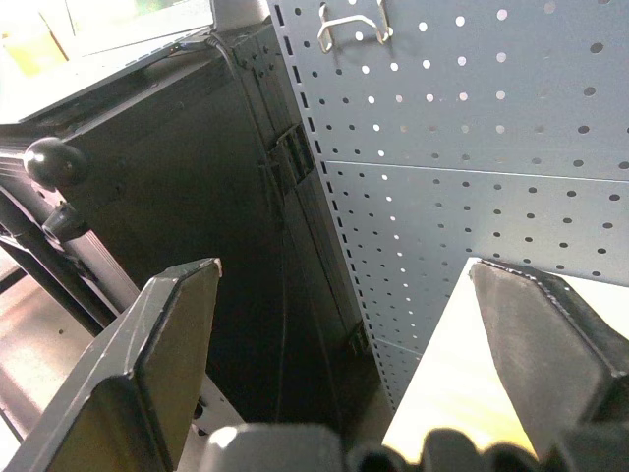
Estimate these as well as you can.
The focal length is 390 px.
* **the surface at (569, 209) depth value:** 0.33 m
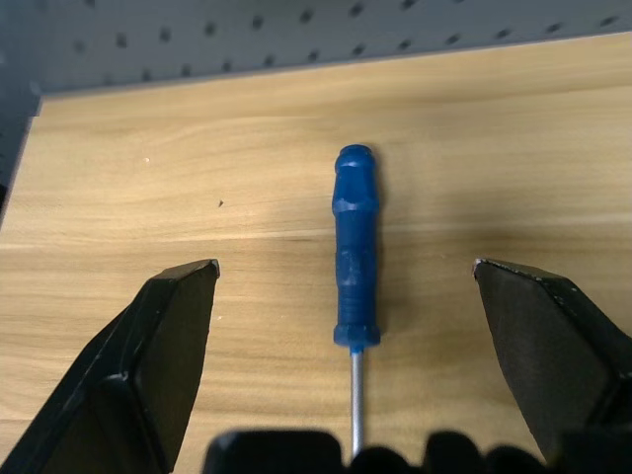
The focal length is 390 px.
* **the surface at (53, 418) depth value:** 0.06 m
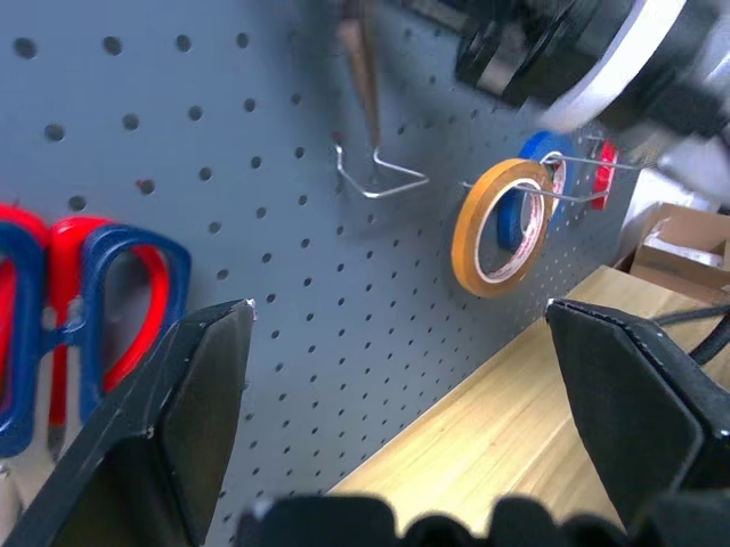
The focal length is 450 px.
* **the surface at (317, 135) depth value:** 0.22 m
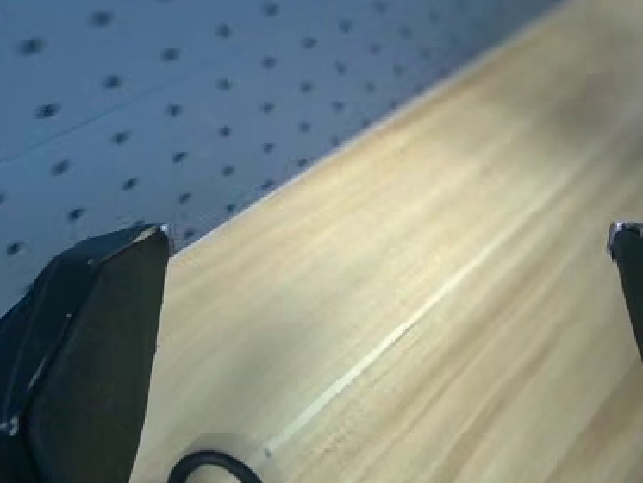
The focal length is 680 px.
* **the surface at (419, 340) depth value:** 0.30 m
